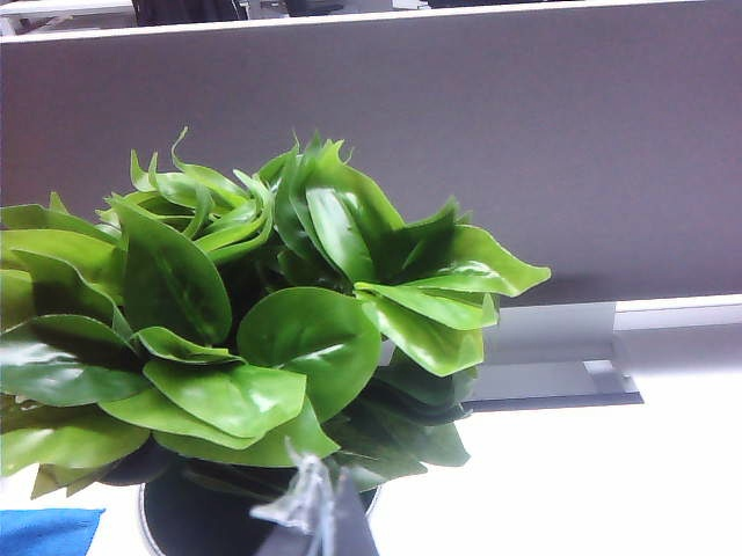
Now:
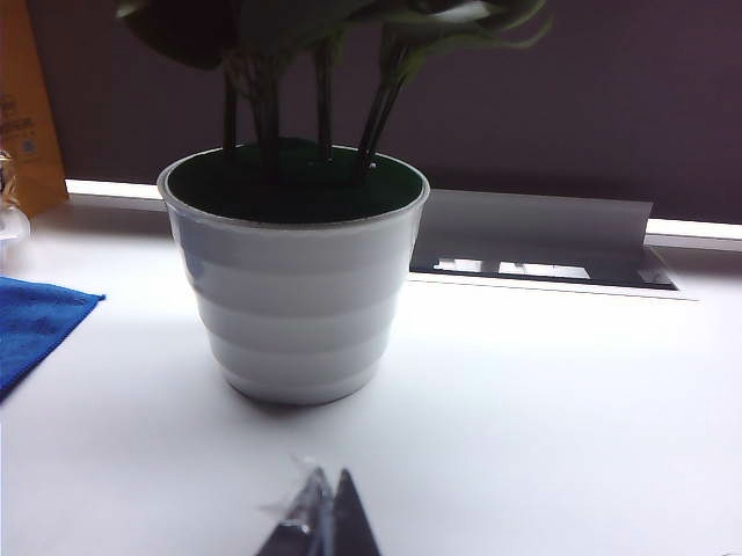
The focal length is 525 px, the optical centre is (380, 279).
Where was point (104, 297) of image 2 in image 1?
[105, 508]
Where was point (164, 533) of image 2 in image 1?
out of view
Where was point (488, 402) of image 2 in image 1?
out of view
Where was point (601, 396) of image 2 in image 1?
out of view
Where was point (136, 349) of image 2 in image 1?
out of view
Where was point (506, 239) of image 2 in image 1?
hidden
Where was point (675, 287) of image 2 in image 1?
[642, 398]
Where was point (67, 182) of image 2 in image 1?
hidden
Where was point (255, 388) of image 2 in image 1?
out of view
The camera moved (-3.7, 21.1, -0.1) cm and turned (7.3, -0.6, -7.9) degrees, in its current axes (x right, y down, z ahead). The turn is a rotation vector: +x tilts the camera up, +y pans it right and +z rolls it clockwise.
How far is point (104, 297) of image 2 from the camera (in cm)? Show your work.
In image 1: (105, 508)
Lens distortion: small
With the camera's turn undone = (105, 508) rotated by (-7.3, 0.6, 7.9) degrees = (60, 548)
Parallax in y = 548 - 297 = 251 px
Pixels from centre = 548 - 279 = 269 px
Depth = (focal length * move down - pixels from centre * move ahead) / parallax = (525 * 21.1 - 269 * (-0.1)) / 251 = (11077.5 - (-26.9)) / 251 = 11104.4 / 251 = 44.2 cm
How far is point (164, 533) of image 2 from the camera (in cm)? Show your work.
In image 1: out of view, so can't triangulate
Depth ≈ 25.3 cm
